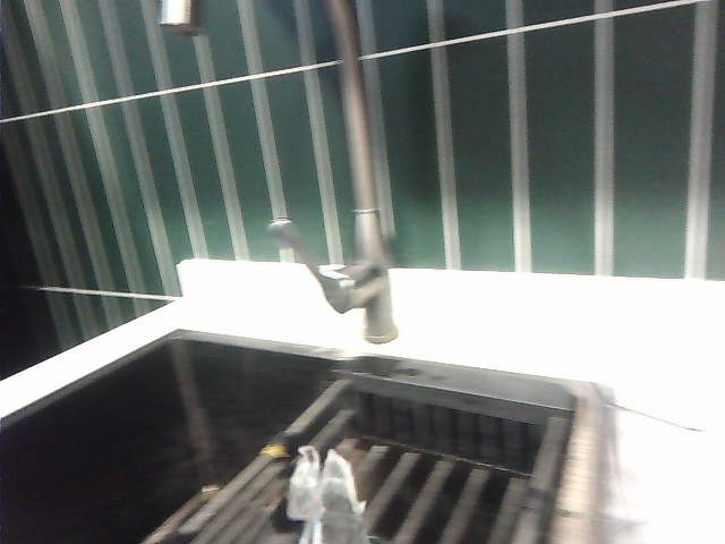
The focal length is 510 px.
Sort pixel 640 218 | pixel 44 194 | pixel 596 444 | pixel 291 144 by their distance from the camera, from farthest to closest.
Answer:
1. pixel 44 194
2. pixel 291 144
3. pixel 640 218
4. pixel 596 444

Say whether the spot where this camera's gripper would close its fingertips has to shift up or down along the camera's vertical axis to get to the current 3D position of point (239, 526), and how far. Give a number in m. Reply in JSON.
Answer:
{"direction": "down", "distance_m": 0.134}

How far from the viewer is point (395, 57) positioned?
54.6 centimetres

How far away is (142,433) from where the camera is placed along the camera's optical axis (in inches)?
22.82

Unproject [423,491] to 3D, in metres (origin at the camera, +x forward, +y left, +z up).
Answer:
(0.427, -0.045, -0.182)

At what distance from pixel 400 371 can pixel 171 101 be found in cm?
49.4

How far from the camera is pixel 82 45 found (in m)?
0.75

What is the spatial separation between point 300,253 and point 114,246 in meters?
0.49

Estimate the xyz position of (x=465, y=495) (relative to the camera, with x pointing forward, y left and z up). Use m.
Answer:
(0.415, -0.077, -0.181)

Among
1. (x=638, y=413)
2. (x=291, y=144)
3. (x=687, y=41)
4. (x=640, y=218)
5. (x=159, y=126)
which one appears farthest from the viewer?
(x=159, y=126)

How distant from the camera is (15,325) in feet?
3.45

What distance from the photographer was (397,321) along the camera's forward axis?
567mm

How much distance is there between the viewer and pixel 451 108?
53.6 cm

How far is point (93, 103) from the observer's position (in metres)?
0.77

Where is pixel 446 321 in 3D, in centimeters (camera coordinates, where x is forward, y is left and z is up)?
(59.4, -9.0, -5.9)

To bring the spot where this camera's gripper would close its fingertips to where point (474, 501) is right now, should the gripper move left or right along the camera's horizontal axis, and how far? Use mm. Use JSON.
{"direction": "right", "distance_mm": 92}

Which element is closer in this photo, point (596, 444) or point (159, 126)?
point (596, 444)

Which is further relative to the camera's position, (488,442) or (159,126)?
(159,126)

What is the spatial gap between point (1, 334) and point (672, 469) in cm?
116.3

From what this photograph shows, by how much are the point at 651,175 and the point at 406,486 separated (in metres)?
0.35

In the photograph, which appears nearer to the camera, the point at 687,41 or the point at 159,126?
the point at 687,41

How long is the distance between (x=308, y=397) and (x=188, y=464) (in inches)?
8.04

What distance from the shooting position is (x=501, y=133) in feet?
1.71

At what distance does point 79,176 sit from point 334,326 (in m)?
0.53

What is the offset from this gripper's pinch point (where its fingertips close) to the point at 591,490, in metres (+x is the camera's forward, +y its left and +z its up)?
(0.214, -0.142, -0.094)

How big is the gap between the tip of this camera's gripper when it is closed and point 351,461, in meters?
0.40

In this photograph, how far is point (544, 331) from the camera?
541mm
